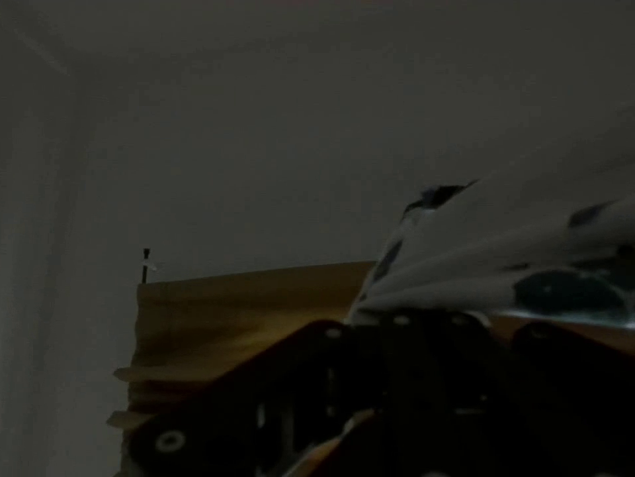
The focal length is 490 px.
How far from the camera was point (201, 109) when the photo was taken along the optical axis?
1.362 meters

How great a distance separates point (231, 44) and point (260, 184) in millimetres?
477

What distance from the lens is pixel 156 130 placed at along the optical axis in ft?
4.509

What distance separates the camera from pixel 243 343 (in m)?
1.072

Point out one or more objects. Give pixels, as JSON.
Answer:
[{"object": "pillowcase", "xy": [552, 259]}]

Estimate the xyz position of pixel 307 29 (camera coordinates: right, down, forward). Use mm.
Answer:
(-28, -589, 1370)

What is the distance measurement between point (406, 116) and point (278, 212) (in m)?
0.393

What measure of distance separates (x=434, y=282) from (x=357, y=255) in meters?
0.977

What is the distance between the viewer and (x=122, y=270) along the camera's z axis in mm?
1242

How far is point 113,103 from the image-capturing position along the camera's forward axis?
4.760ft

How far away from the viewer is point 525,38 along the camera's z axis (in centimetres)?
120.6

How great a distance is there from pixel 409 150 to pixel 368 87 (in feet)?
0.719

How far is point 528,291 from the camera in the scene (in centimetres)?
11.2

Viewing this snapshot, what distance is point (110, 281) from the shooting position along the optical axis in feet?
4.068

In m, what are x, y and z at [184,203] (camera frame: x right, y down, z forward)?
(-0.349, -0.093, 1.267)
